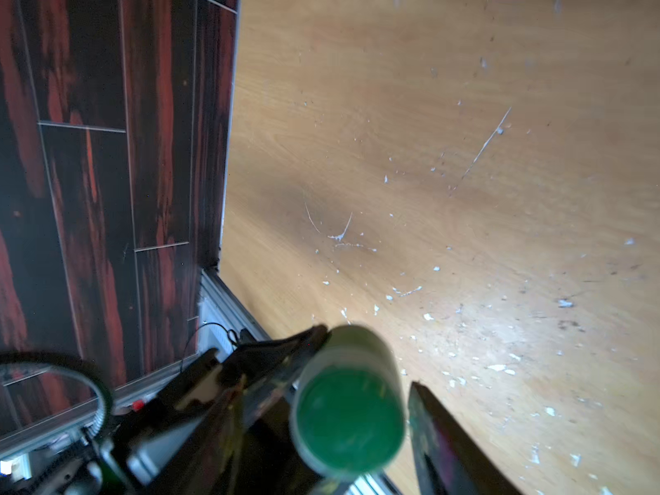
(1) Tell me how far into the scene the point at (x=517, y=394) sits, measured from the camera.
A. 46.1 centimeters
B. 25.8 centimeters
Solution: B.
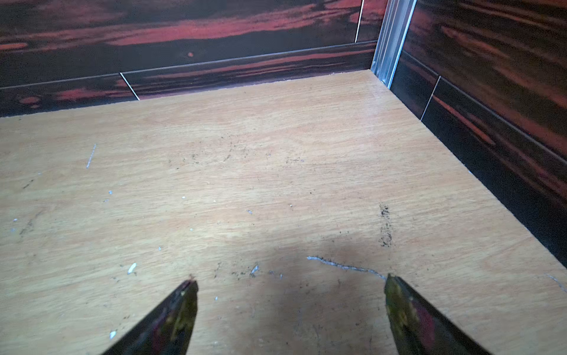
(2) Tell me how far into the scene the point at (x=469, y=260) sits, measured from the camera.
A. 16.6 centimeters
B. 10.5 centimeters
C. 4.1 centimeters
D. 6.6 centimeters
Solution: A.
